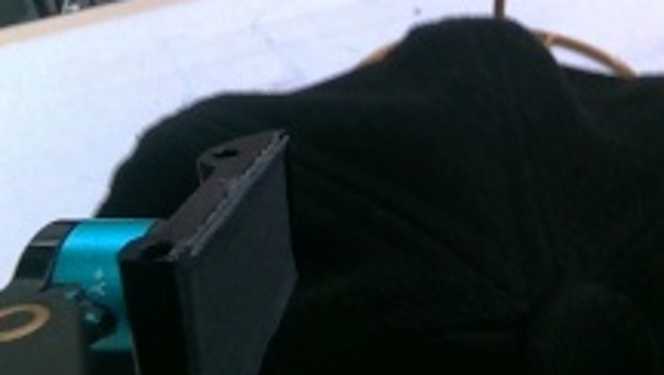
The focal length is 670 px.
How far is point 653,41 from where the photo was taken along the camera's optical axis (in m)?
0.355

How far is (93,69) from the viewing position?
393mm

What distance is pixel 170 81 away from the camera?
373mm

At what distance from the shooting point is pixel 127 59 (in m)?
0.398

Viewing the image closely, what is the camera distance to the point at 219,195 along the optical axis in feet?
0.285

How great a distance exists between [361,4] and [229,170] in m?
0.351

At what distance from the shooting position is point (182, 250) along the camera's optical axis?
0.074 metres

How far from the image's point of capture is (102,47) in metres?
0.412

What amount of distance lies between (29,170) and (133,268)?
0.278 metres

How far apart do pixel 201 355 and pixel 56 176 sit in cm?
26.9

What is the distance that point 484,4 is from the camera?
40.9 cm

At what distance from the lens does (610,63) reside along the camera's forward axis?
341 mm

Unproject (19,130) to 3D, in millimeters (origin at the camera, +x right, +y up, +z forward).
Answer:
(-150, 29, 352)

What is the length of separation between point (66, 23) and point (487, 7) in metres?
0.265

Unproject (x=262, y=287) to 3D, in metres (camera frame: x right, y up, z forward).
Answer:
(-0.009, -0.013, 0.093)

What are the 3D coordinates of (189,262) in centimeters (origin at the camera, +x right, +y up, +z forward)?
(-1.4, -0.8, 7.3)
